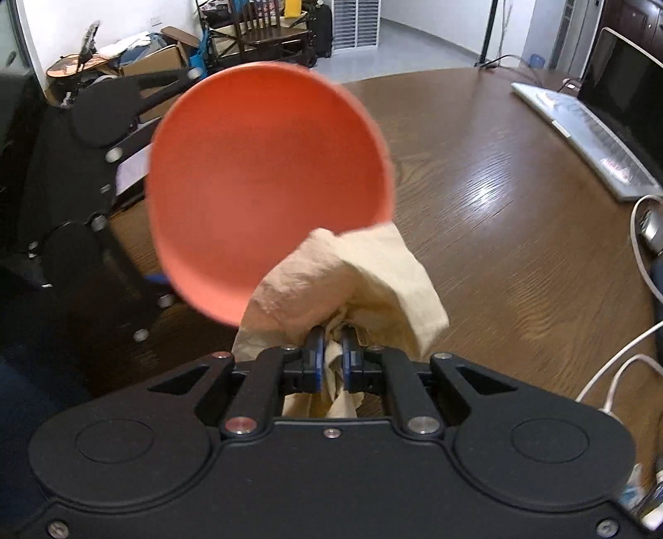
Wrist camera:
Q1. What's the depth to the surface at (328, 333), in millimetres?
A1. 123 mm

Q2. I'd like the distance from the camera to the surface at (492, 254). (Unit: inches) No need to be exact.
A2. 11 in

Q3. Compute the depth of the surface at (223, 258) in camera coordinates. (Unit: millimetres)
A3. 174 mm

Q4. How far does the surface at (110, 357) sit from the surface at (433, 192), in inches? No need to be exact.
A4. 15 in

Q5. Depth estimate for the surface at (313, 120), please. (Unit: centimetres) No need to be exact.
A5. 16 cm

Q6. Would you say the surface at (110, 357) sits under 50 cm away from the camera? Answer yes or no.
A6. yes

